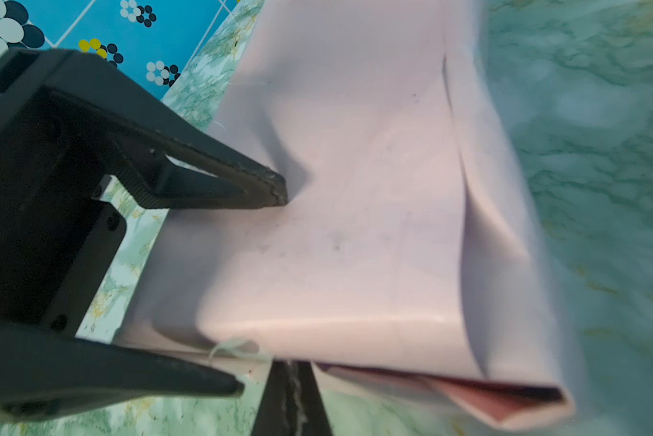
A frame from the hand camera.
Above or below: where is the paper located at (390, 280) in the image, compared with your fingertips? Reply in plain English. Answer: The paper located at (390, 280) appears above the fingertips in the image.
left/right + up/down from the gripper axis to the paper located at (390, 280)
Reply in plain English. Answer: Slide 2.1 cm right and 4.2 cm up.
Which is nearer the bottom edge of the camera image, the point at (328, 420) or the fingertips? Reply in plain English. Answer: The point at (328, 420) is nearer the bottom of the camera image than the fingertips.
